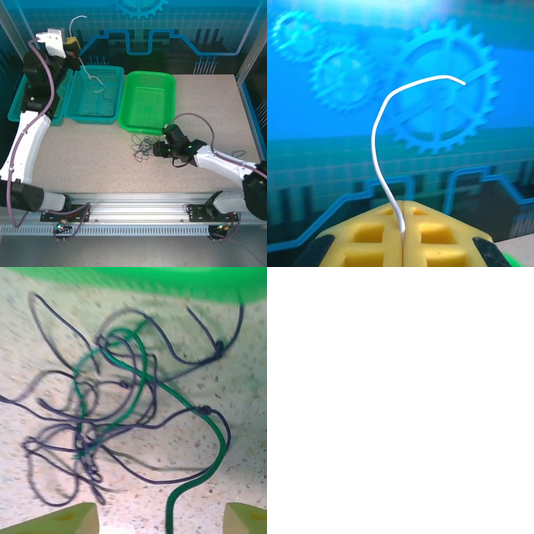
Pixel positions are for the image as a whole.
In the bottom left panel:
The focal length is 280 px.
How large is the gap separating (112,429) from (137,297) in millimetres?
88

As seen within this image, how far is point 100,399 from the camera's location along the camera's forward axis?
18.7 centimetres

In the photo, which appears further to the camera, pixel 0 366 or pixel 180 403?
pixel 0 366

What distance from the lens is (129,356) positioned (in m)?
0.181

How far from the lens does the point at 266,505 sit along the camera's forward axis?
0.139m

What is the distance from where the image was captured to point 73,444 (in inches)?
7.50

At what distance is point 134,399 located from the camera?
175 millimetres

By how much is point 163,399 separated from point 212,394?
0.030 metres

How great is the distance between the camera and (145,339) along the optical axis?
179 millimetres

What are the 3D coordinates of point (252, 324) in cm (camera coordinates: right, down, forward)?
(6.7, -4.3, 15.3)

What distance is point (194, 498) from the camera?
0.506ft

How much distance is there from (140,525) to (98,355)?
0.114 metres

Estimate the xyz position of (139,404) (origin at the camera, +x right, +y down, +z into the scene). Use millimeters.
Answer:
(4, 3, 175)

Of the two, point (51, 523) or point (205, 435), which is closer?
point (51, 523)

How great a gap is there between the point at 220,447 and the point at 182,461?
0.93 inches

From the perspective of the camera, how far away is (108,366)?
0.187m

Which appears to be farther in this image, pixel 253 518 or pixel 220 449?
pixel 220 449
